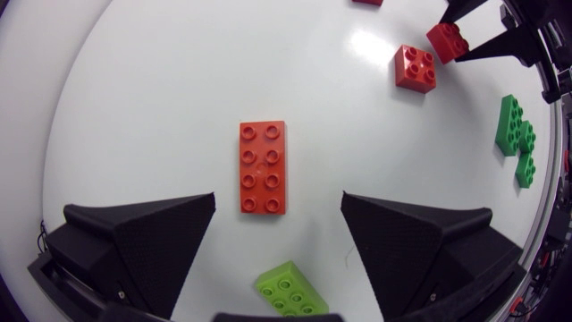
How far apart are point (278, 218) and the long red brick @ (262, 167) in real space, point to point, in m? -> distance from point (278, 218) to the long red brick @ (262, 167) is roughly 0.045 meters
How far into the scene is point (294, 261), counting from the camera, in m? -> Point (294, 261) lies at roughly 0.144 meters from the camera.
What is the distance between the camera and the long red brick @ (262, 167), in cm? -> The long red brick @ (262, 167) has a depth from the camera of 13.3 centimeters.
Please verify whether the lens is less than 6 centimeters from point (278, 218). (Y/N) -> N
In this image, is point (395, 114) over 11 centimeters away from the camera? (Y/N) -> Y
